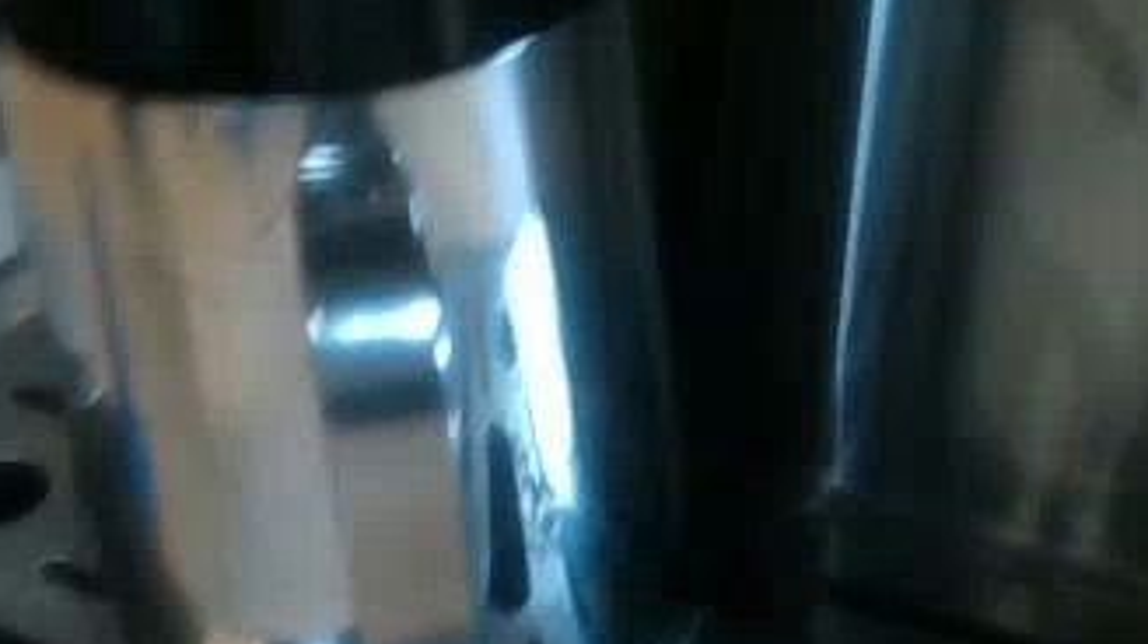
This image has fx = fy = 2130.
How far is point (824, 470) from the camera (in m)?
0.313
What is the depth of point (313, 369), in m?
0.236
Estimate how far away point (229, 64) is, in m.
0.269
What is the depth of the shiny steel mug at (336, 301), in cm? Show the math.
True size ≈ 6.9 cm
Edge pixels: (63, 334), (651, 263)
Size in the image = sqrt((651 - 63)^2 + (334 - 263)^2) = 592 px
Distance = focal length * true size / size in the image = 2130 * 6.9 / 592 = 24.8 cm
